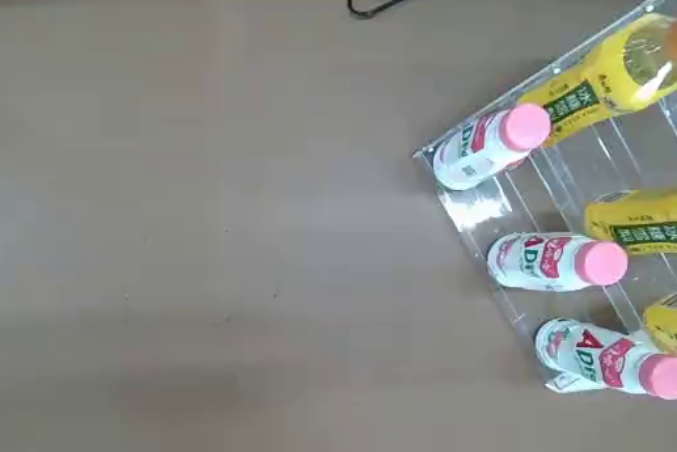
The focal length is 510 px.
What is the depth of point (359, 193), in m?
0.641
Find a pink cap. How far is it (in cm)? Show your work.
Position in the image: (527, 126)
Opposite edges: (500, 127), (550, 127)
Size in the image = 550 - 500 = 50 px
True size ≈ 4.2 cm
Depth = focal length · true size / size in the image = 510 · 4.2 / 50 = 42.8 cm
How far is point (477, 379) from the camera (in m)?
0.656
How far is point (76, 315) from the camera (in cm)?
65.1
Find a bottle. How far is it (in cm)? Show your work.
Position in the image: (524, 261)
Opposite edges: (557, 233), (557, 290)
Size in the image = 290 - 233 = 57 px
True size ≈ 5.6 cm
Depth = focal length · true size / size in the image = 510 · 5.6 / 57 = 50.1 cm
